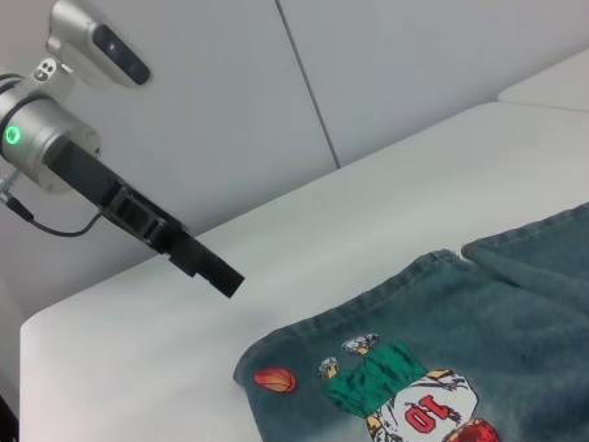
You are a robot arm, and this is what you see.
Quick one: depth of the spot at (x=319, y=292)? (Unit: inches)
It's roughly 25.5 inches from the lens.
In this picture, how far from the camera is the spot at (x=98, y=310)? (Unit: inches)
It's roughly 31.6 inches from the lens.
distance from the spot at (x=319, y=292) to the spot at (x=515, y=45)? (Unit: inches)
It comes to 18.7 inches.
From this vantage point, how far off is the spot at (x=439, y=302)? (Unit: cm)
Estimated at 55.5 centimetres.
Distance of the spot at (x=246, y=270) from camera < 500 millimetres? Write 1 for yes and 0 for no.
0
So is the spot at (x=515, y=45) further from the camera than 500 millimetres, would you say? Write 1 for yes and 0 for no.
1
